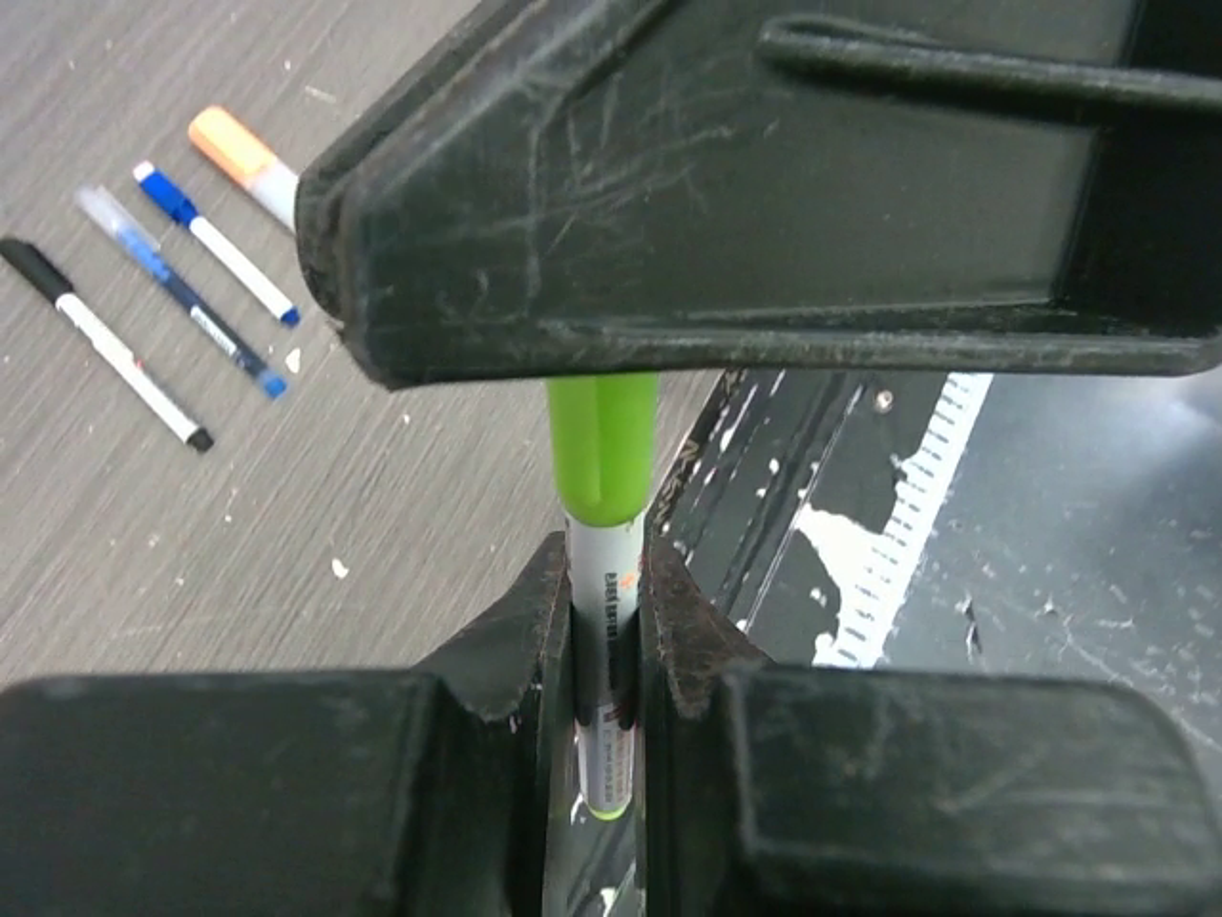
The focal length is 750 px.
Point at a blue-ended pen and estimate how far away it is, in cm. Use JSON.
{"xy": [96, 199], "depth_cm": 36.7}
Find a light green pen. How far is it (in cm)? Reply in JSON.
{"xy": [600, 411], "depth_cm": 8.5}
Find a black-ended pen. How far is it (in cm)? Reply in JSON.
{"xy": [167, 411], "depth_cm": 35.0}
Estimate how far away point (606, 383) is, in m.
0.083
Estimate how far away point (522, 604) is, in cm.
10.2
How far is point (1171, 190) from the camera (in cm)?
7.5
